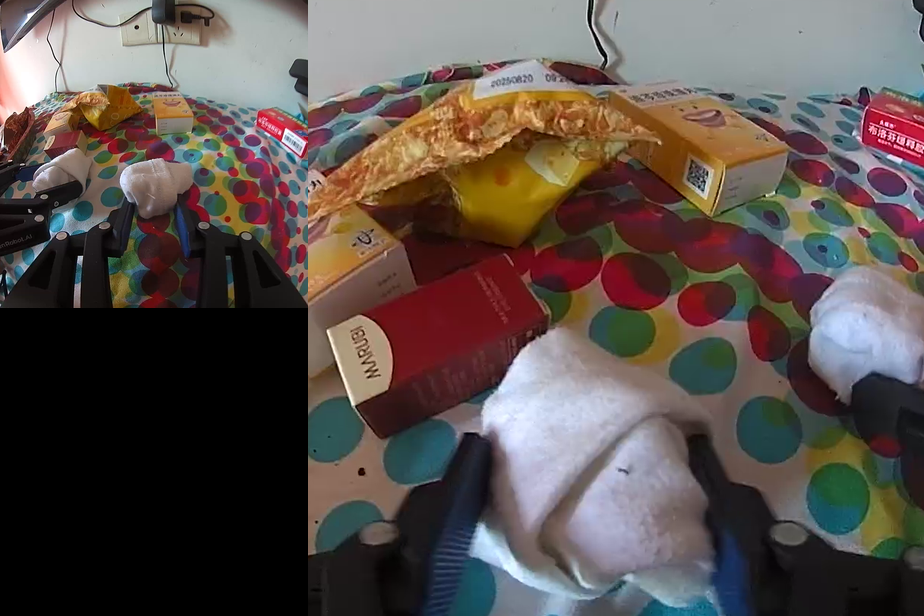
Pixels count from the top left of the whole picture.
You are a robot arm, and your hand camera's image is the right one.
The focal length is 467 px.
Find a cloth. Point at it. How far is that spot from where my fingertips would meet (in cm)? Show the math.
Where the fingertips would meet: at (582, 440), depth ≈ 13.1 cm
Cloth: at (598, 478), depth ≈ 8.9 cm
Ahead = object depth − fingertip depth = 8.9 − 13.1 = -4.2 cm
Right of the fingertips ≈ 0.3 cm
Down from the fingertips ≈ -0.3 cm
Straight-line distance = √(ahead² + right² + down²) = √((-4.2)² + 0.3² + (-0.3)²) = 4.2 cm
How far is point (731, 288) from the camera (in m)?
0.177
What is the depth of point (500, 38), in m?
0.272
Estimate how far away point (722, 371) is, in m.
0.152
